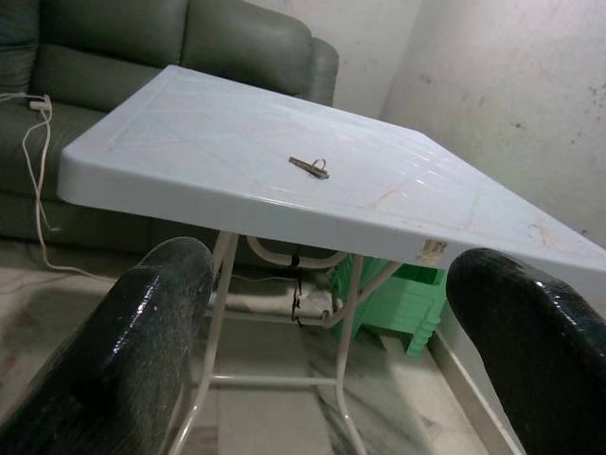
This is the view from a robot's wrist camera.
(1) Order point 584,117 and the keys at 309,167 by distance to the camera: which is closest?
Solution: keys at 309,167
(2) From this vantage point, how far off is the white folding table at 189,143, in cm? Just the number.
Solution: 47.4
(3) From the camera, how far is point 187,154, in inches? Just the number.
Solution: 17.4
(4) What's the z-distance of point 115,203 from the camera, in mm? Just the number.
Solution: 363
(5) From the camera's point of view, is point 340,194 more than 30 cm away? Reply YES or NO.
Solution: YES.
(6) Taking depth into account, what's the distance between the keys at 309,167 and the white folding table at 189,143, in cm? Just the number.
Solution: 15.5
